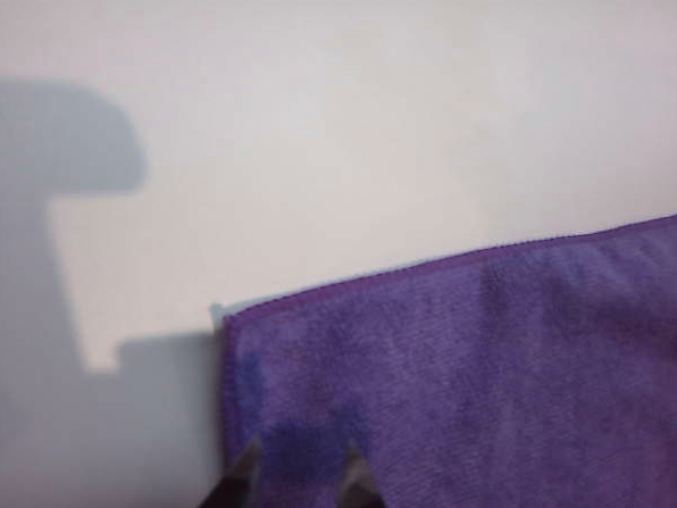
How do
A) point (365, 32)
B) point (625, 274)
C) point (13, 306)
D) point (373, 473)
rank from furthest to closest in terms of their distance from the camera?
point (625, 274)
point (365, 32)
point (373, 473)
point (13, 306)

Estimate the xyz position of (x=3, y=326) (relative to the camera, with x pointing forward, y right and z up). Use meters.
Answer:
(0.131, -0.083, -0.018)

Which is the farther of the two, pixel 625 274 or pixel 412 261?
pixel 625 274

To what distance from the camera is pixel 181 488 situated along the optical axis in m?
0.145

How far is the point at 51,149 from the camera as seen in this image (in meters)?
0.137

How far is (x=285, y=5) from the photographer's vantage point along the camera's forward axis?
0.547 feet

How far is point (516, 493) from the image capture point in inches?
7.24

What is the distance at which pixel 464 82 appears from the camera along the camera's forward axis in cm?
19.4

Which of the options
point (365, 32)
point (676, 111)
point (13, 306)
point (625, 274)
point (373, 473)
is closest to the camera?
point (13, 306)

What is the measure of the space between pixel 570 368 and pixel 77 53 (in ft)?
0.646

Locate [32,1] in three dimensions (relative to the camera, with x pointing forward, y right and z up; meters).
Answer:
(0.138, -0.080, 0.066)

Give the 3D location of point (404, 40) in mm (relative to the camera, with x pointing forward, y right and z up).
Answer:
(185, 24, 76)

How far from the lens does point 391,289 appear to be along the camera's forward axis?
167 mm

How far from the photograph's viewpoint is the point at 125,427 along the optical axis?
0.140 metres

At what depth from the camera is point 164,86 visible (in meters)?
0.150

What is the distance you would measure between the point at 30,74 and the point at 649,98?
248 mm

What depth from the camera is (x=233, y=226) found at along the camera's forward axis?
155mm

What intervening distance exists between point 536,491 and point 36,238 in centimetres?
18.4

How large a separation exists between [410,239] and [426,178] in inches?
0.91

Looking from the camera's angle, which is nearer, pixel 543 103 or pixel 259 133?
pixel 259 133

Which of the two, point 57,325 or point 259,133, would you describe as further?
point 259,133

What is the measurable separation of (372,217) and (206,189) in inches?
2.17

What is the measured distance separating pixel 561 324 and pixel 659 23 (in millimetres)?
162
